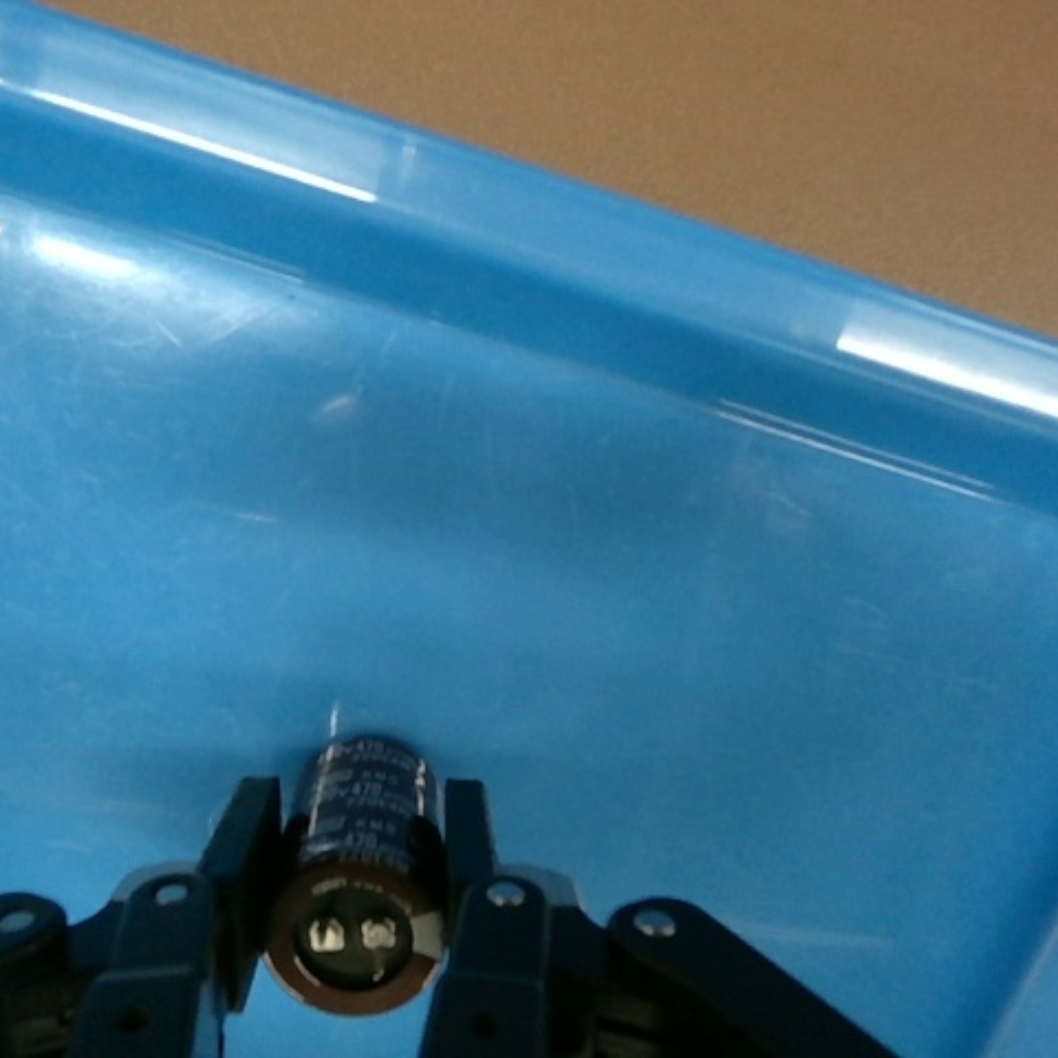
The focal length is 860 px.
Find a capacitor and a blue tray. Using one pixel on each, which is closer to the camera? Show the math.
Capacitor: pixel (353, 946), depth ≈ 12.9 cm
Blue tray: pixel (181, 419), depth ≈ 15.8 cm
Depths: 12.9 < 15.8
Closer: capacitor
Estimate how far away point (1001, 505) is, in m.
0.164
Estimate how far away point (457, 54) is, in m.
0.147
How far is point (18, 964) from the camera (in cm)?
10.3
